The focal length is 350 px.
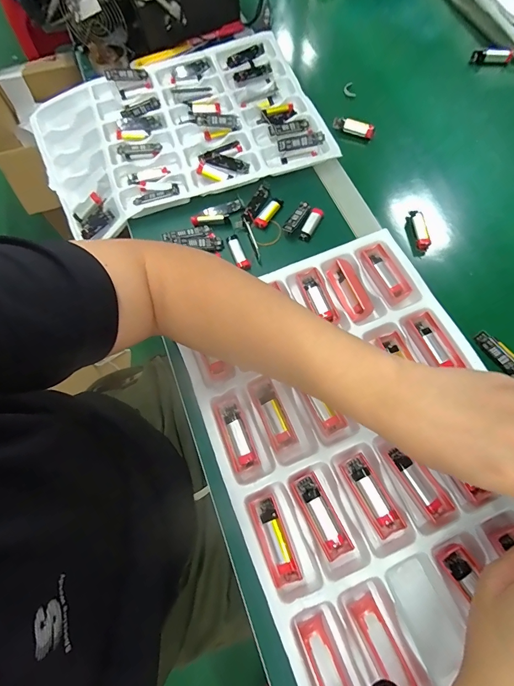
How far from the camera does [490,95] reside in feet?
2.31

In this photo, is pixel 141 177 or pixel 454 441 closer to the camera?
pixel 454 441

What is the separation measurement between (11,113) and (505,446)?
5.965 ft

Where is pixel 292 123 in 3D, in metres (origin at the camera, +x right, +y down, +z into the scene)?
(0.060, -0.357, 0.578)

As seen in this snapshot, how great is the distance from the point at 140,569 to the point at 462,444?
288mm

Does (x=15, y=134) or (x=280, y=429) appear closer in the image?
(x=280, y=429)

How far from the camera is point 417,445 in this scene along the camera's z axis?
237 mm

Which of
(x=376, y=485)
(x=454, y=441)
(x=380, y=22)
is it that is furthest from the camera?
(x=380, y=22)

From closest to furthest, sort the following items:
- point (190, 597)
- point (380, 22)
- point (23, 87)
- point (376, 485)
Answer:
1. point (376, 485)
2. point (190, 597)
3. point (380, 22)
4. point (23, 87)

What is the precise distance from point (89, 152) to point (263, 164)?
0.975 feet

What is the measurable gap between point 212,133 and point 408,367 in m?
0.52

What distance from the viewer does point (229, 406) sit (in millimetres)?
393

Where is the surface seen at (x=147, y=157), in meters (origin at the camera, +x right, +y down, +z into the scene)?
(-0.173, -0.295, 0.569)

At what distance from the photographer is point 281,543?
0.34m

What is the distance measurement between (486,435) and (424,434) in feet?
0.12

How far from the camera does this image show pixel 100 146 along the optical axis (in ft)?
1.91

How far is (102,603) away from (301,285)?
1.227ft

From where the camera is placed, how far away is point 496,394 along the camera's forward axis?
0.23m

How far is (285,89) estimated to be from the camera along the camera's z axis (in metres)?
0.61

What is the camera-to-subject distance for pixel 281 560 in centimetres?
32.9

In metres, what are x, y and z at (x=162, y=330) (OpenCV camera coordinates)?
(-0.081, -0.011, 0.304)

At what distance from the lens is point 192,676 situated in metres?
1.00

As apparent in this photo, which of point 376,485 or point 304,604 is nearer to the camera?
point 304,604
